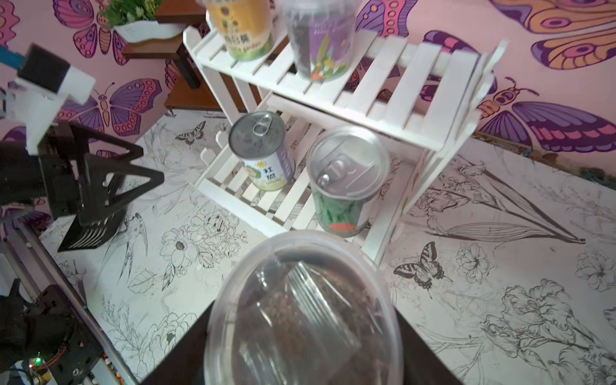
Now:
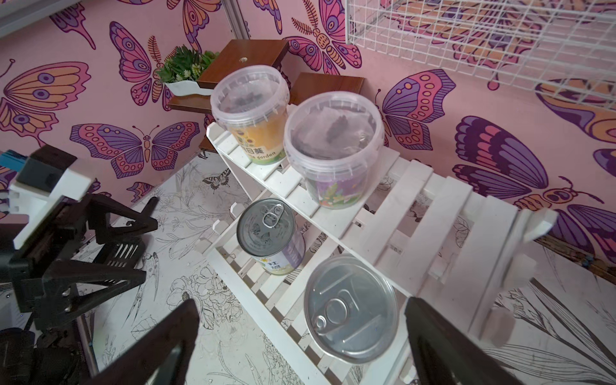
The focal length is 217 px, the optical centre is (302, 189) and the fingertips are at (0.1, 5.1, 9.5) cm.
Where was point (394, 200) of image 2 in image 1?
[377, 67]
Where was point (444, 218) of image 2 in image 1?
[420, 71]
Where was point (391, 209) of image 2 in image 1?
[375, 73]
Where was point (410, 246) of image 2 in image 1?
[395, 95]
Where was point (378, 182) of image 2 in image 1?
[361, 57]
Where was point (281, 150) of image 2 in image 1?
[267, 38]
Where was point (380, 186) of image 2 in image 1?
[362, 62]
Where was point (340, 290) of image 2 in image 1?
[337, 154]
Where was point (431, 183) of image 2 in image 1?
[407, 51]
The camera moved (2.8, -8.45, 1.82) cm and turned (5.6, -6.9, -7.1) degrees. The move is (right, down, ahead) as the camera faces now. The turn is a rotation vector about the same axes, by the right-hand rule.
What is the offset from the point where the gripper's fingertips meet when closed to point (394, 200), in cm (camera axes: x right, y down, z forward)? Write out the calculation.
Same point in image 1: (377, 67)
Lens distortion: small, but non-square pixels can throw off triangulation
Depth by eye ≈ 18.3 cm
Right of the camera = (x − centre x) × depth ÷ focal length = (394 − 302) × 18.3 ÷ 217 = 7.8 cm
Down from the camera = (y − centre y) × depth ÷ focal length = (200 − 189) × 18.3 ÷ 217 = 0.9 cm
Offset = (right, down, depth) − fingertips = (7.8, 0.9, 18.3) − (0.1, 5.1, 9.5) = (7.7, -4.2, 8.8) cm
Is that point where the fingertips would close? no
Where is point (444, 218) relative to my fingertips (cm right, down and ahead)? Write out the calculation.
Same point in image 1: (420, 71)
Lens distortion: small, but non-square pixels can throw off triangulation
Depth by eye ≈ 16.8 cm
Right of the camera = (x − centre x) × depth ÷ focal length = (444 − 302) × 16.8 ÷ 217 = 11.0 cm
Down from the camera = (y − centre y) × depth ÷ focal length = (218 − 189) × 16.8 ÷ 217 = 2.2 cm
Offset = (right, down, depth) − fingertips = (11.0, 2.2, 16.8) − (0.1, 5.1, 9.5) = (10.9, -2.9, 7.3) cm
Is that point where the fingertips would close? no
